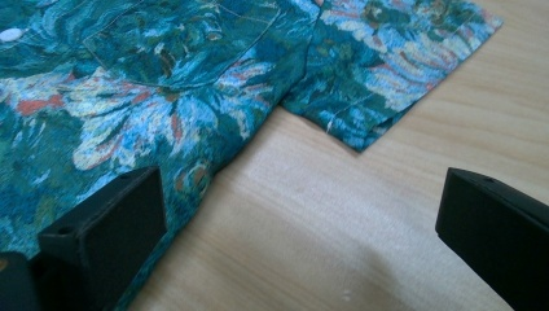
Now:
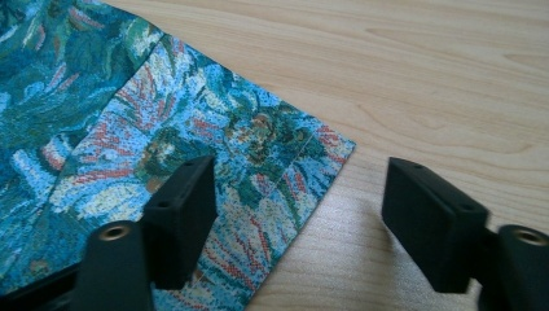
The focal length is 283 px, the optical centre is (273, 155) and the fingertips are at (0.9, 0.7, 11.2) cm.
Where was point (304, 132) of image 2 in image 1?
[469, 11]
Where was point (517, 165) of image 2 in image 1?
out of view
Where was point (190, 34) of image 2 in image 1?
out of view
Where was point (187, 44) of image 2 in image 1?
out of view
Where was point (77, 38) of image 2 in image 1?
out of view
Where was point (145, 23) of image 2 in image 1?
out of view
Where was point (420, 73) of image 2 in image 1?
out of view
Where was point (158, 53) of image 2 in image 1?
out of view
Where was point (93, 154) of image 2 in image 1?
[338, 3]
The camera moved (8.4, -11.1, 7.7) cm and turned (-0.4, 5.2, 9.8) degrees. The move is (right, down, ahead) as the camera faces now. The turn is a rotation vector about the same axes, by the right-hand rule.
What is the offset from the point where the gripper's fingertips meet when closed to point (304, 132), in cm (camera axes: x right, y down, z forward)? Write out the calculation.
Same point in image 1: (469, 11)
Lens distortion: small
With the camera's turn undone = (469, 11) rotated by (0.4, -5.2, -9.8) degrees = (408, -12)
Parallax in y = -12 - 132 = -144 px
Pixels from centre = -12 - 155 = -167 px
Depth = (focal length * move down - pixels from centre * move ahead) / parallax = (283 * (-11.1) - (-167) * 7.7) / (-144) = (-3141.3 - (-1285.9)) / (-144) = -1855.4 / (-144) = 12.9 cm
Right of the camera = (x - centre x) * depth / focal length = (304 - 273) * 12.9 / 283 = 1.4 cm
Down from the camera = (y - centre y) * depth / focal length = (132 - 155) * 12.9 / 283 = -1.0 cm
Offset = (right, down, depth) - fingertips = (1.4, -1.0, 12.9) - (0.9, 0.7, 11.2) = (0.5, -1.7, 1.7) cm
Is that point where the fingertips would close? no
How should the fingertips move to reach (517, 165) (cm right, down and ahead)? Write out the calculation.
Same point in image 1: out of view, so can't triangulate
Estimated depth: about 11.8 cm
Right of the camera = (x - centre x) * depth / focal length = (517 - 273) * 11.8 / 283 = 10.2 cm
Down from the camera = (y - centre y) * depth / focal length = (165 - 155) * 11.8 / 283 = 0.4 cm
Offset = (right, down, depth) - fingertips = (10.2, 0.4, 11.8) - (0.9, 0.7, 11.2) = (9.3, -0.3, 0.6) cm
Is that point where the fingertips would close? no
